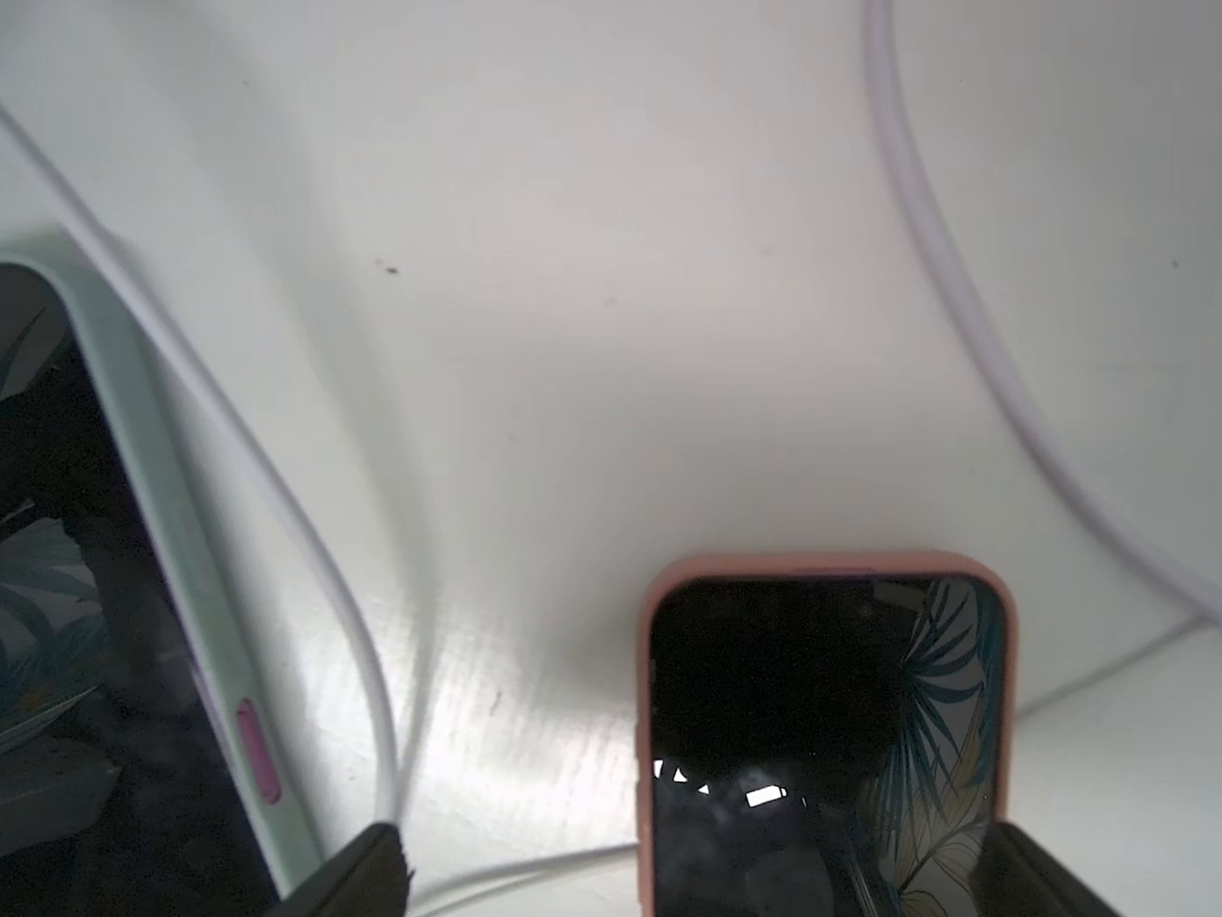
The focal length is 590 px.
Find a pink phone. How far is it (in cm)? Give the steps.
Location: (828, 774)
Edge pixels: (649, 808), (1001, 810)
Apparent span = sqrt((1001 - 649)^2 + (810 - 808)^2) = 352 px
Physical span: about 7.3 cm
Depth = focal length * physical span / apparent span = 590 * 7.3 / 352 = 12.2 cm
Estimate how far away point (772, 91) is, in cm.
11.5
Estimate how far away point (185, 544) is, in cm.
11.6
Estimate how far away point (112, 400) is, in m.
0.11
